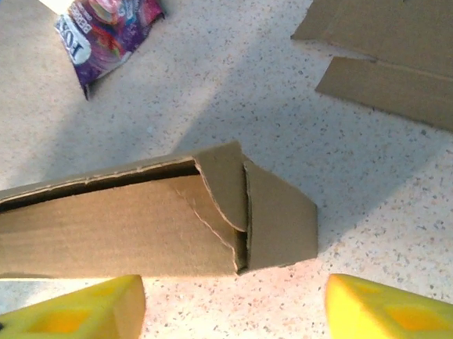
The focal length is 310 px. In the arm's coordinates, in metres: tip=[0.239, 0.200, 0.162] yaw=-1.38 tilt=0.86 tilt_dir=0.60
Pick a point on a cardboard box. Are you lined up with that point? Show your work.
Cardboard box: pixel (200, 212)
Where the gripper would land if lowered straight down: (321, 281)
Gap right in the image ≈ -0.014 m
Gap up in the image ≈ 0.025 m
Image right, in the arm's axes = (cos(yaw), sin(yaw)) = (cos(-1.38), sin(-1.38)) = (0.190, -0.982)
Image up, in the arm's axes = (-sin(yaw), cos(yaw)) = (0.982, 0.190)
Move = gap right × image right + gap up × image up = -0.014 × (0.190, -0.982) + 0.025 × (0.982, 0.190) = (0.022, 0.018) m
Target = tip + move = (0.239, 0.200) + (0.022, 0.018) = (0.261, 0.218) m
Length of the move = √(0.022² + 0.018²) = 0.028 m
Lined up (within 0.02 m)? 0.028 ≥ 0.02, so no
